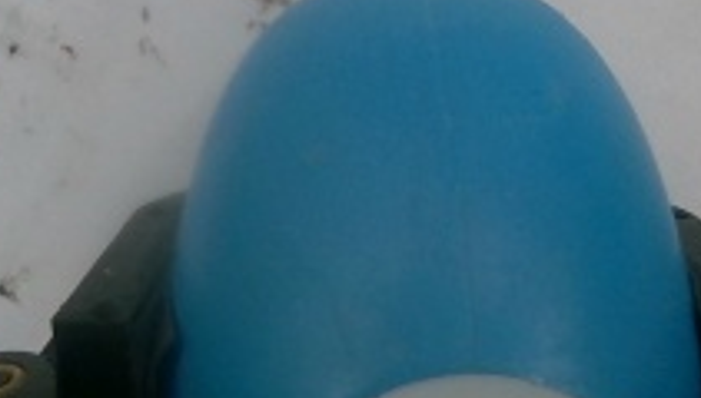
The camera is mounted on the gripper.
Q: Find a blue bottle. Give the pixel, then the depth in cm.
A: x=430, y=210, 7.8 centimetres
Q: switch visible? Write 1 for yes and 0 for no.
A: 0
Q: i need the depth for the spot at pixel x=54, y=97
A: 21.9 centimetres
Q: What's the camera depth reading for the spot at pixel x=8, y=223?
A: 22.5 centimetres
